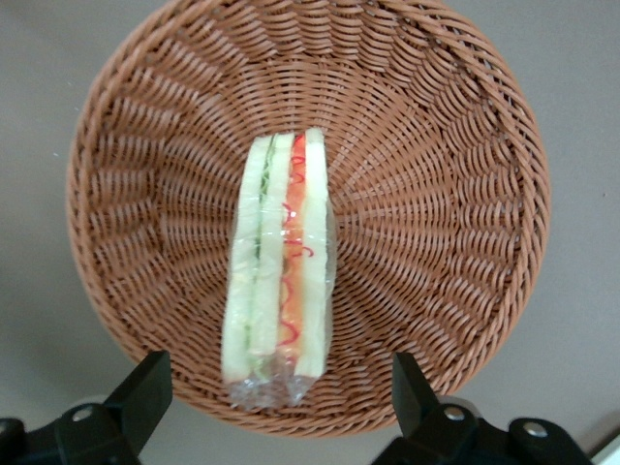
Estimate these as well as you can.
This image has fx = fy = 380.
| the basket at [456, 222] range from camera | 26 centimetres |
| 3D dist the basket at [456, 222] to the sandwich at [279, 281] | 15 centimetres |
| the point at [471, 37] range from camera | 20 centimetres |
| sensor-to-sandwich at [279, 281] distance | 18 centimetres |
| the point at [168, 172] z-depth | 27 centimetres |
